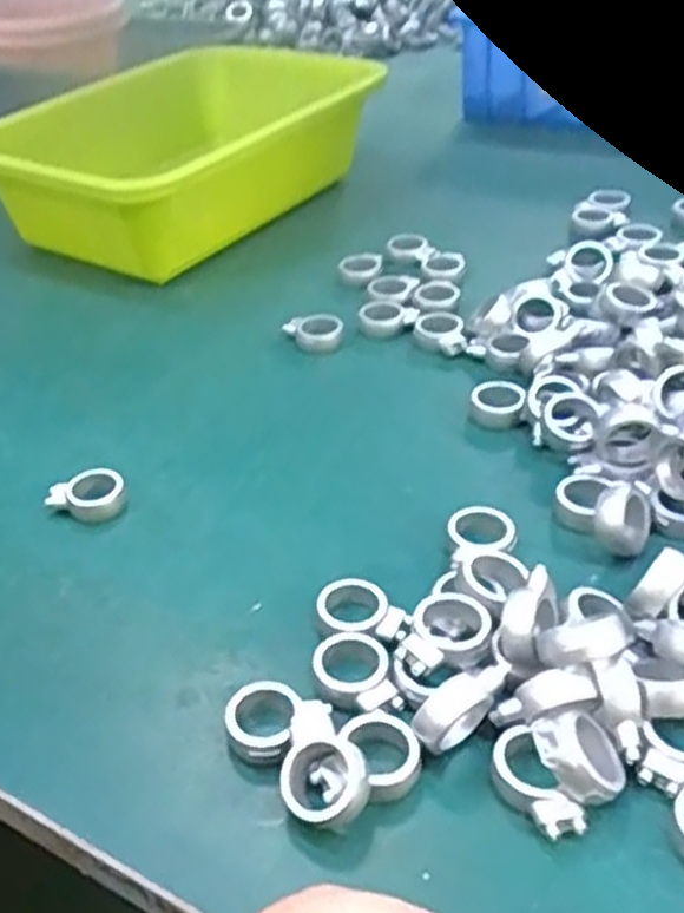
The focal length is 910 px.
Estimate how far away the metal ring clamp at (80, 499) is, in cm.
40.2
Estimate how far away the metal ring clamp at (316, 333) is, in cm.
50.2
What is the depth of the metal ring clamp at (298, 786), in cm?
27.4
